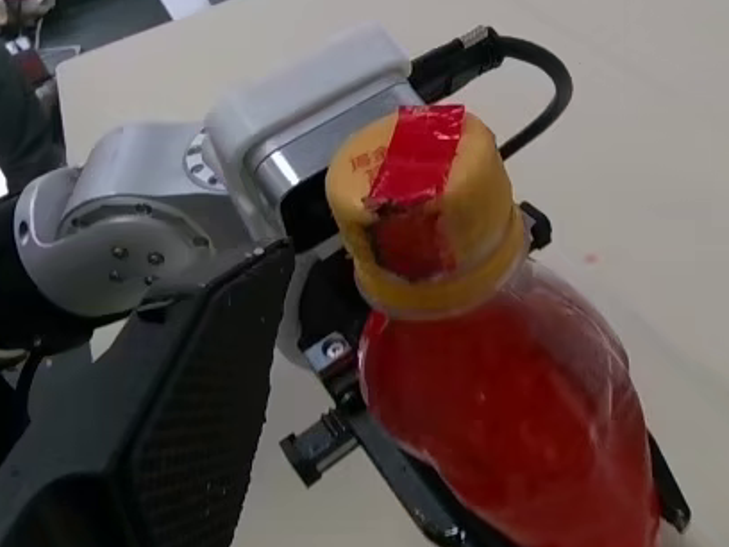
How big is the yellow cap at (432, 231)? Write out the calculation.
True size ~ 3.2 cm
Endpoints: (392, 114), (459, 309)
Size in the image = sqrt((459 - 392)**2 + (309 - 114)**2) = 206 px
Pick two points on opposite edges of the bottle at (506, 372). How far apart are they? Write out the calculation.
True size ~ 4.6 cm
Endpoints: (395, 441), (599, 316)
Size in the image = sqrt((599 - 395)**2 + (441 - 316)**2) = 239 px
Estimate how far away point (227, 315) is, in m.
0.080
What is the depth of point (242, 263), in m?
0.091
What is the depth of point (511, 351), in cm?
12.1
